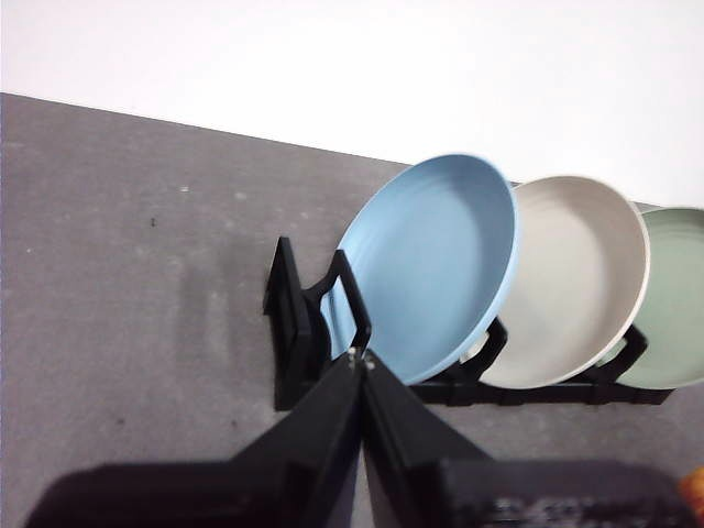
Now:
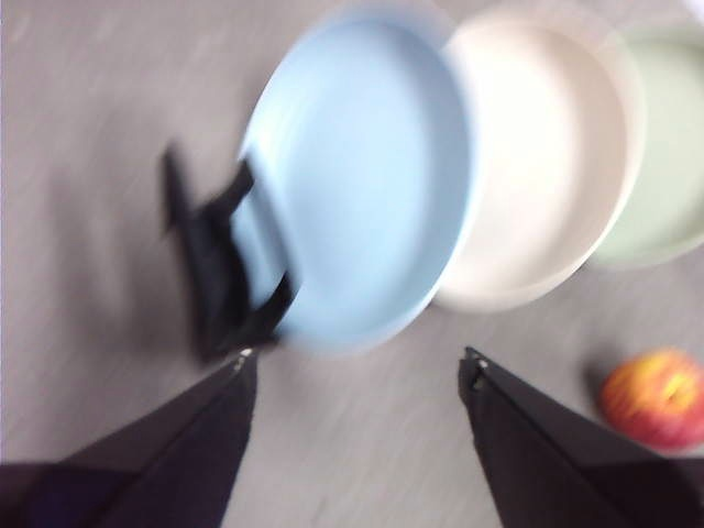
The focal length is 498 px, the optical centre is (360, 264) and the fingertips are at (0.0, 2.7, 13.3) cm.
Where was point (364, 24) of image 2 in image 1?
[438, 166]
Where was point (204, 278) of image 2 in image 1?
[300, 326]
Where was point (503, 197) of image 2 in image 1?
[541, 306]
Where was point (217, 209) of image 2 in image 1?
[310, 292]
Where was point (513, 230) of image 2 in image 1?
[549, 334]
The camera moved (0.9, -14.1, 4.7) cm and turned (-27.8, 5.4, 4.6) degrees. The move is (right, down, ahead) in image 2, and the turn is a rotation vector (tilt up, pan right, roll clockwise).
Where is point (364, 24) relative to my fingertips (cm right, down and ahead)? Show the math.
Same point in image 1: (438, 166)
Lens distortion: small
Without the rotation = (438, 166) rotated by (27.8, -5.4, -4.6) degrees = (382, -141)
Parallax in y = -141 - 24 = -165 px
Pixels from centre = -141 - 264 = -405 px
Depth = (focal length · move down - pixels from centre · move ahead) / parallax = (498 · (-14.1) - (-405) · 4.7) / (-165) = (-7021.8 - (-1903.5)) / (-165) = -5118.3 / (-165) = 31.0 cm
Right of the camera = (x - centre x) · depth / focal length = (364 - 360) · 31.0 / 498 = 0.2 cm
Down from the camera = (y - centre y) · depth / focal length = (24 - 264) · 31.0 / 498 = -14.9 cm
Offset = (right, down, depth) - fingertips = (0.2, -14.9, 31.0) - (0.0, 2.7, 13.3) = (0.2, -17.6, 17.7) cm
Between the fingers? no
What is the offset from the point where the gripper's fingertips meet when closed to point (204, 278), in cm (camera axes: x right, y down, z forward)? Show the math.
Same point in image 1: (300, 326)
Lens distortion: small
Without the rotation = (300, 326) rotated by (27.8, -5.4, -4.6) degrees = (241, 82)
Parallax in y = 82 - 278 = -196 px
Pixels from centre = 82 - 264 = -182 px
Depth = (focal length · move down - pixels from centre · move ahead) / parallax = (498 · (-14.1) - (-182) · 4.7) / (-196) = (-7021.8 - (-855.4)) / (-196) = -6166.4 / (-196) = 31.5 cm
Right of the camera = (x - centre x) · depth / focal length = (204 - 360) · 31.5 / 498 = -9.9 cm
Down from the camera = (y - centre y) · depth / focal length = (278 - 264) · 31.5 / 498 = 0.9 cm
Offset = (right, down, depth) - fingertips = (-9.9, 0.9, 31.5) - (0.0, 2.7, 13.3) = (-9.9, -1.8, 18.2) cm
Between the fingers? no
